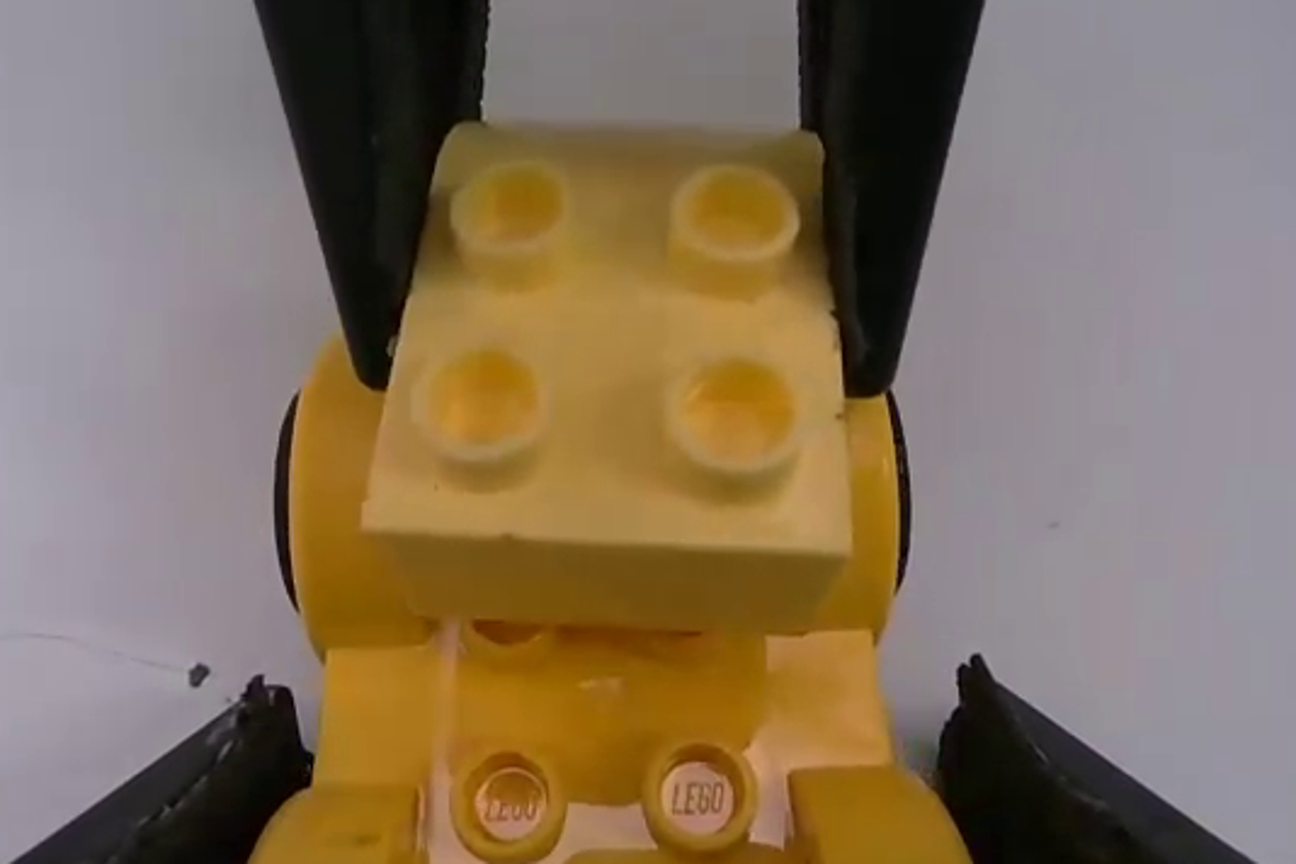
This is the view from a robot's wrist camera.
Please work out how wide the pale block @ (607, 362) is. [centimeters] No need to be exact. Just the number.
3
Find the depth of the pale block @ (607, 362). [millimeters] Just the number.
73
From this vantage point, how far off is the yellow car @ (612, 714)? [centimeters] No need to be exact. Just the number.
9
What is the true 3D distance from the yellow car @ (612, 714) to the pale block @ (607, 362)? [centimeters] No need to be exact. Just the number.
3
